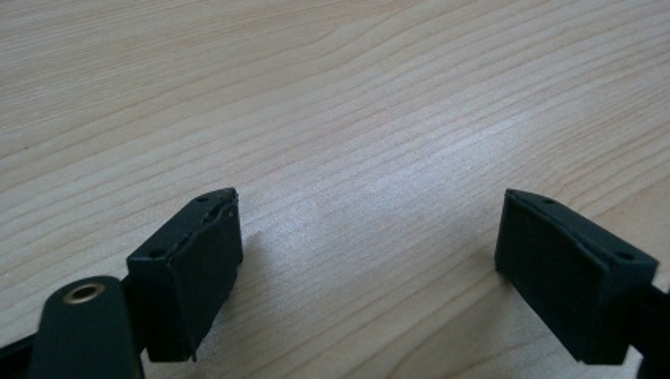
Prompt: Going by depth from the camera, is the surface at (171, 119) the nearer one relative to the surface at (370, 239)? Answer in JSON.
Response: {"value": false}

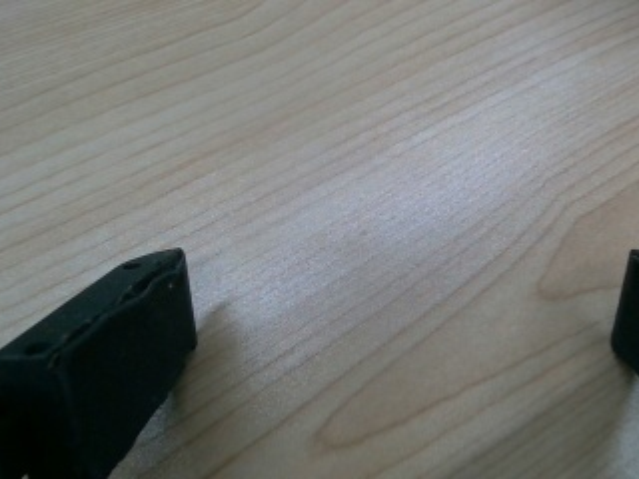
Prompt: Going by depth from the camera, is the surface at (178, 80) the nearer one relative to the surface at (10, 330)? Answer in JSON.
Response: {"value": false}

